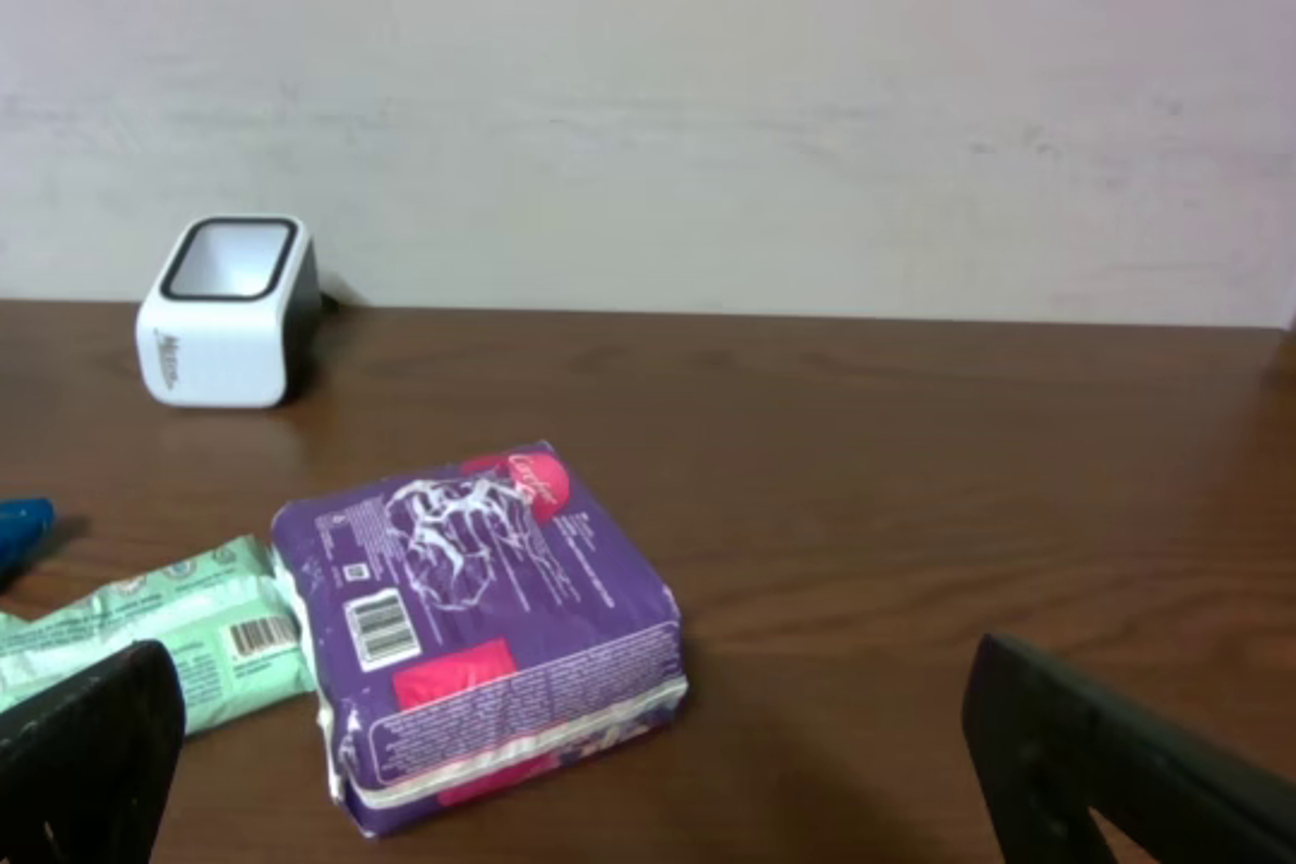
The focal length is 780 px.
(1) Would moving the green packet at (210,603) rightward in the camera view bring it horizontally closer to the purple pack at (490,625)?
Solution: Yes.
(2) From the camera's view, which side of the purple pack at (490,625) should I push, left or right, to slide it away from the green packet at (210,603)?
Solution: Left.
